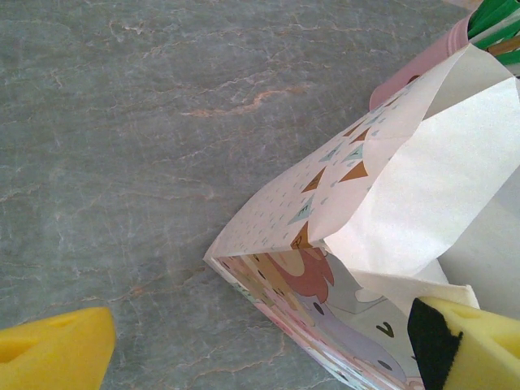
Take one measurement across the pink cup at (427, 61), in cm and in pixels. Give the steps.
True size ≈ 14.8 cm
Endpoints: (370, 107), (467, 29)
Size in the image = √((467 - 370)² + (107 - 29)²) = 124 px
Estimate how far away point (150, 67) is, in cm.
37.3
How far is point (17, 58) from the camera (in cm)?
33.0
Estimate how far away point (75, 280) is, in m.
0.302
